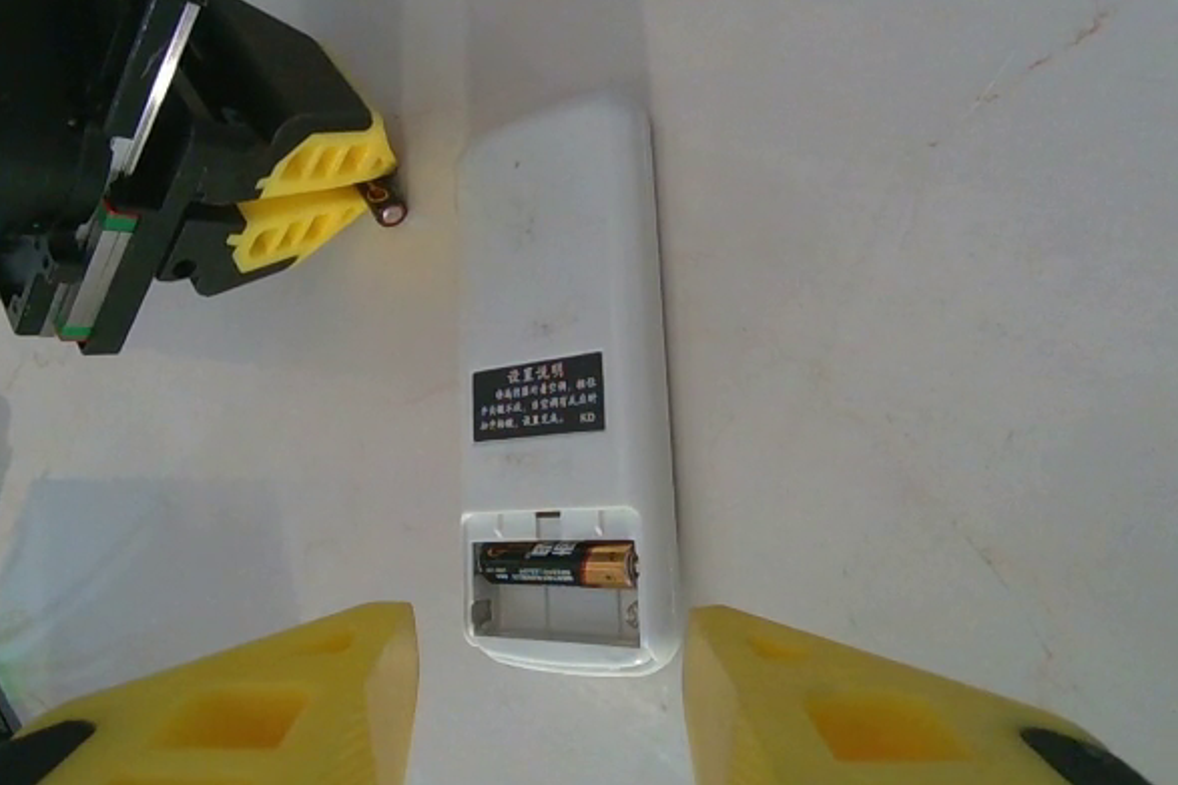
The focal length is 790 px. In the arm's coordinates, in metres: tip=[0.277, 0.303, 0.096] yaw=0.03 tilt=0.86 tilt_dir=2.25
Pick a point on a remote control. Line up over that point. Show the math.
Remote control: pixel (564, 340)
Spot straight below the gripper: (784, 584)
Offset right in the image ~ -0.040 m
Offset up in the image ~ 0.052 m
Image right, in the arm's axes = (cos(yaw), sin(yaw)) = (cos(0.03), sin(0.03)) = (1.000, 0.030)
Image up, in the arm's axes = (-sin(yaw), cos(yaw)) = (-0.030, 1.000)
Move = offset right * image right + offset up * image up = -0.040 * (1.000, 0.030) + 0.052 * (-0.030, 1.000) = (-0.042, 0.051) m
New position = tip + move = (0.277, 0.303) + (-0.042, 0.051) = (0.235, 0.354) m
Distance to move = sqrt((-0.042)**2 + 0.051**2) = 0.066 m
Lined up to begin with (within 0.02 m)? 0.066 >= 0.02, so no
